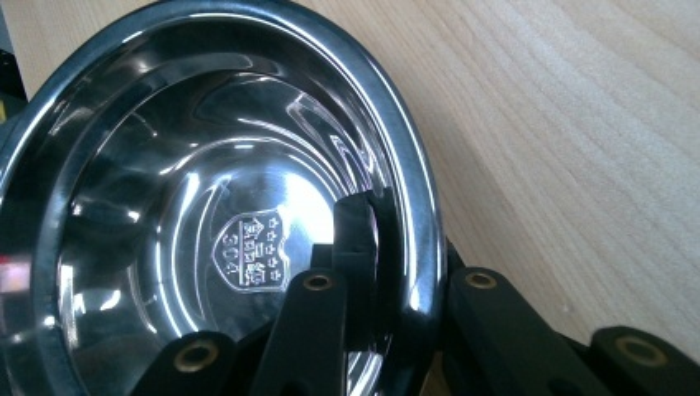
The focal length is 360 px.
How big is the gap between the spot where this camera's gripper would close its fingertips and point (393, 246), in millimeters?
36

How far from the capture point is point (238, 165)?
12.5cm

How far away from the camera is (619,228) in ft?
0.319

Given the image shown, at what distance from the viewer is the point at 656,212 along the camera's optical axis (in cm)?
9.5

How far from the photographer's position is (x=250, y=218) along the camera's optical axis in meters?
0.118

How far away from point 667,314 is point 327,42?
0.358 feet

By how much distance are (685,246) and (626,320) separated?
24 mm

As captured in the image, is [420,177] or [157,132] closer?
[420,177]

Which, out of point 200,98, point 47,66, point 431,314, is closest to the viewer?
point 431,314

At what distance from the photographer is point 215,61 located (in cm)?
11.1

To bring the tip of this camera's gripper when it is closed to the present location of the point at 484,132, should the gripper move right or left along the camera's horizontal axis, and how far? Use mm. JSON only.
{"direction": "right", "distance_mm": 33}

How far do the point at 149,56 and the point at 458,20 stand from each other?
9.9 centimetres

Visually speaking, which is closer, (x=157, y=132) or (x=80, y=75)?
(x=80, y=75)

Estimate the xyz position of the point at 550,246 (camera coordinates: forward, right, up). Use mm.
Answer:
(102, 57, -14)

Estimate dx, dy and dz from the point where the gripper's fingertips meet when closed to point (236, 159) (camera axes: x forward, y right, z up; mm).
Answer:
(13, -48, 20)

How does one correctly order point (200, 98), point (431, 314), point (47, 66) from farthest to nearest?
1. point (47, 66)
2. point (200, 98)
3. point (431, 314)

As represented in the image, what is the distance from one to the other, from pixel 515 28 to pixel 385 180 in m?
0.076

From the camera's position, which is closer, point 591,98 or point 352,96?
point 352,96

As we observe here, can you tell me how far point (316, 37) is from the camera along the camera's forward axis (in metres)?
0.085

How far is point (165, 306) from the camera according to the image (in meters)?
0.128

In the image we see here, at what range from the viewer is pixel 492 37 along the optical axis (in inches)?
4.56

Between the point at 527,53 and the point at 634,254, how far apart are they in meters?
0.066

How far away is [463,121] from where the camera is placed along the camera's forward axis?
0.115 meters

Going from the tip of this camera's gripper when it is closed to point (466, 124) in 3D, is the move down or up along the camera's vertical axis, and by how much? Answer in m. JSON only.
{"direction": "up", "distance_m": 0.030}

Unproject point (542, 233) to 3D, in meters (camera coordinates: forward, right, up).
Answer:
(0.103, 0.055, -0.010)

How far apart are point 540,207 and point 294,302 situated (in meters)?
0.078

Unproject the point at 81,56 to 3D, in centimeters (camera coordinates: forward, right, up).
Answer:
(10.4, -7.8, 4.1)
